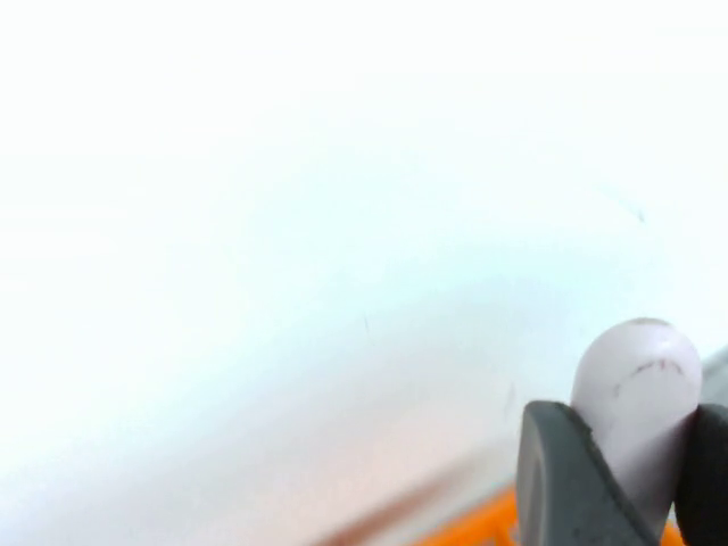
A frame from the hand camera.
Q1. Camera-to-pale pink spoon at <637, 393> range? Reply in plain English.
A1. The camera is separated from the pale pink spoon at <637, 393> by 4.2 in.

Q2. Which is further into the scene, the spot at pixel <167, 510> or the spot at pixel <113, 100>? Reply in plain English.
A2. When the spot at pixel <167, 510> and the spot at pixel <113, 100> are compared by camera distance, the farther is the spot at pixel <167, 510>.

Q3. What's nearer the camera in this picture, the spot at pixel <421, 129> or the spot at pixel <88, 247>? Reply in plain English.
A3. From the camera's viewpoint, the closer of the spot at pixel <421, 129> and the spot at pixel <88, 247> is the spot at pixel <88, 247>.

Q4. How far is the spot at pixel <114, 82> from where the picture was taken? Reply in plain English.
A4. Along the camera's viewing axis, the spot at pixel <114, 82> is 10.3 in out.

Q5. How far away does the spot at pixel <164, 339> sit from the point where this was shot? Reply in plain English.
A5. In camera coordinates, the spot at pixel <164, 339> has a depth of 13.0 in.

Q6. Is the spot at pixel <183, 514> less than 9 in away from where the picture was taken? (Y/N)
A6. N.

